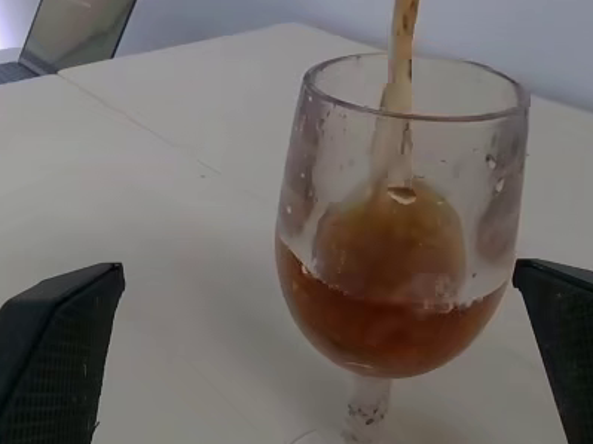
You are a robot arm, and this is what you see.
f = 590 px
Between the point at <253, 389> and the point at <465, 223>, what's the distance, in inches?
6.5 inches
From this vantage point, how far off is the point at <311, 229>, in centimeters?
16.8 centimeters
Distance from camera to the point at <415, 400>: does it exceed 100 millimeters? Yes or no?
Yes
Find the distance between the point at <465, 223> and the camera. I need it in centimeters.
15.7 centimeters
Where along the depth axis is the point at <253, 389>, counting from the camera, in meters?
0.286 meters
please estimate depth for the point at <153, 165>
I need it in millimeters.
489 millimeters
